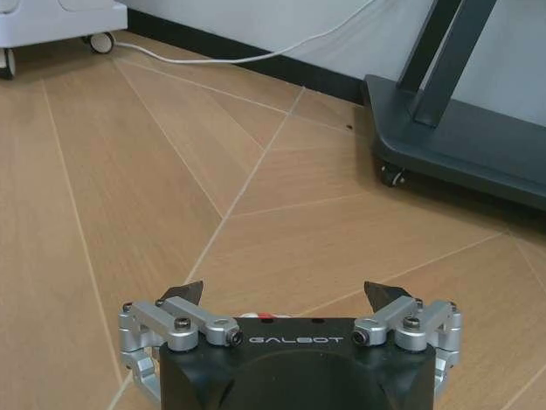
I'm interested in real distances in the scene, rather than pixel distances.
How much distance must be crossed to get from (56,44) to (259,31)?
1.513 ft

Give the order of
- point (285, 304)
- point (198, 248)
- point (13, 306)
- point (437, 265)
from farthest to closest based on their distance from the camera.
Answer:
point (437, 265) > point (198, 248) > point (285, 304) > point (13, 306)

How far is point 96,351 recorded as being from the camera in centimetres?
23.2

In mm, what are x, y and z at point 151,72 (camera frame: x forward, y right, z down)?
(717, -254, -277)

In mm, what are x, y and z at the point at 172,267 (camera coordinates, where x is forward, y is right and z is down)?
(309, -91, 57)

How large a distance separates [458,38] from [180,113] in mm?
450

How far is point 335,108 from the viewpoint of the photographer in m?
0.821

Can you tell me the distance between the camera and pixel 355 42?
0.832 meters

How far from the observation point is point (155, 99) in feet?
2.008

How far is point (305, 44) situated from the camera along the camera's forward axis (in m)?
0.860

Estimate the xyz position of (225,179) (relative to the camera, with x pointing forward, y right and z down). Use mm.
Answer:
(453, -62, -33)

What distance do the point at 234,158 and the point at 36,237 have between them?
0.901 ft

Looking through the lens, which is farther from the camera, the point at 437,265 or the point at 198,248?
the point at 437,265

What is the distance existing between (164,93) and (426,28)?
0.521 metres

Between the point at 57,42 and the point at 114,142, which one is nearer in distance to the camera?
the point at 114,142

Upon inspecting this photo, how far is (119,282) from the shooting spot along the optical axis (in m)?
0.282

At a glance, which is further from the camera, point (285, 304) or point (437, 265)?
point (437, 265)

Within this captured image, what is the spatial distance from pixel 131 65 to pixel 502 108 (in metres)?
0.862

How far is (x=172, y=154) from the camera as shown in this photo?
0.473 m

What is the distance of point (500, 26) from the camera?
0.752 metres

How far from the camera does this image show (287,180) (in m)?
0.492

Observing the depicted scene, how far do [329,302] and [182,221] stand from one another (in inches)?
6.81

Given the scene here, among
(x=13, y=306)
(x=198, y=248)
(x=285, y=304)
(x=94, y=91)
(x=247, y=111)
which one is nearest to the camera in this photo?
(x=13, y=306)
